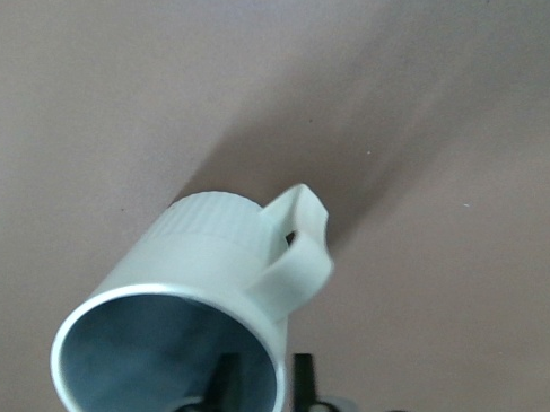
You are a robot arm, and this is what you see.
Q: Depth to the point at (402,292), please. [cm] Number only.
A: 23.5
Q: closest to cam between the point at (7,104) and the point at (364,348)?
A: point at (7,104)
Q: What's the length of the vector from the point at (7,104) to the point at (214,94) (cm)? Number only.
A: 9.8
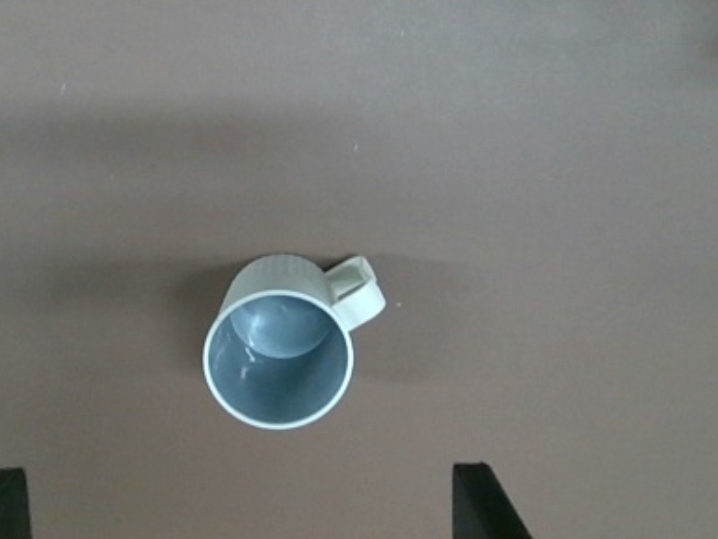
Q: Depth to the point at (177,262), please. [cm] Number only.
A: 47.6
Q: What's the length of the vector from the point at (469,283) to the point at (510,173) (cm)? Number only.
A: 7.8
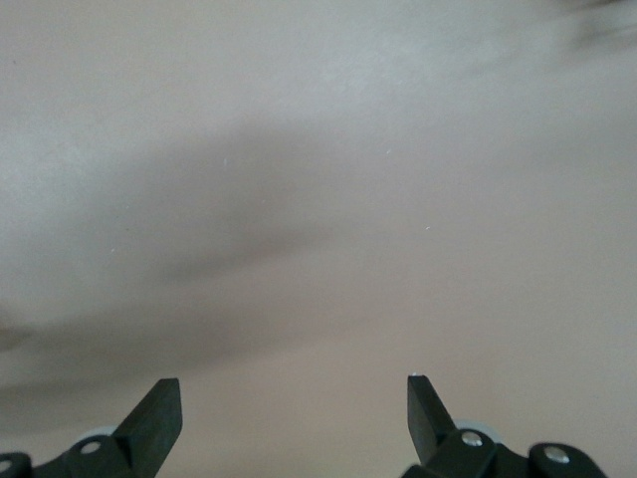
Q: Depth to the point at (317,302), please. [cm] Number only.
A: 51.7
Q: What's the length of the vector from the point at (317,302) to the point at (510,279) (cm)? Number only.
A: 26.3
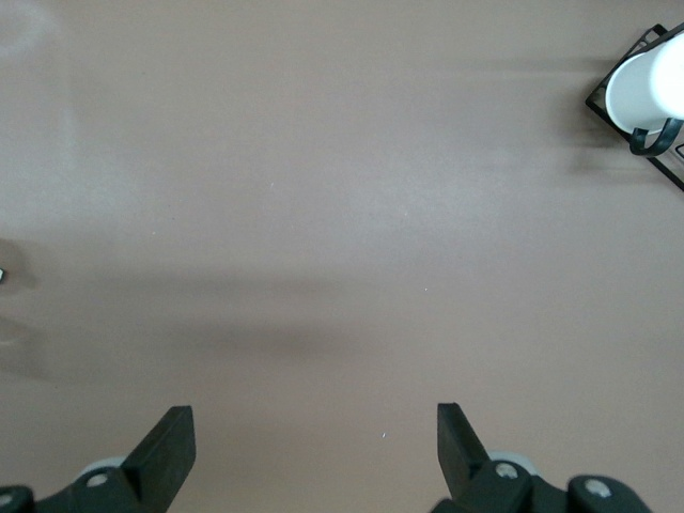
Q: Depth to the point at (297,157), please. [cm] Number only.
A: 57.9
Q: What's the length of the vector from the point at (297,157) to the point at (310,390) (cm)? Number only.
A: 33.6
